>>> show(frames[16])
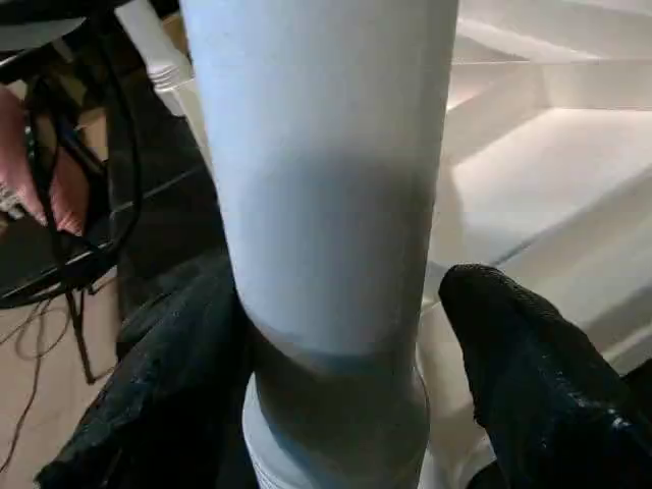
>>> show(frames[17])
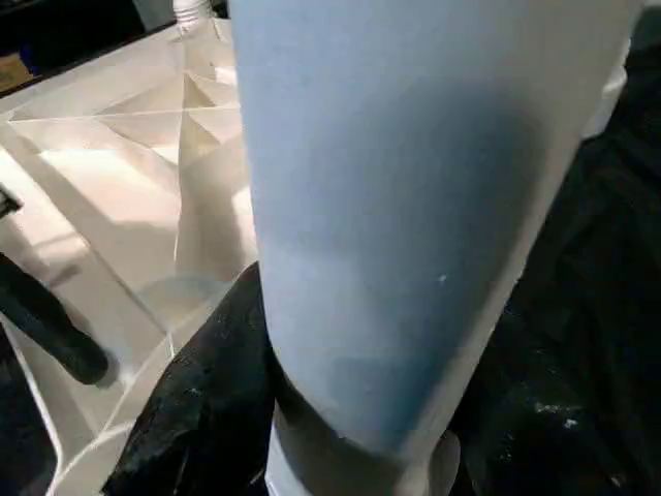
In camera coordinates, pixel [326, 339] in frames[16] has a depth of 3 inches.
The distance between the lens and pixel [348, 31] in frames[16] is 2 inches.
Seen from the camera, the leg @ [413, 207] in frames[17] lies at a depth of 2 inches.
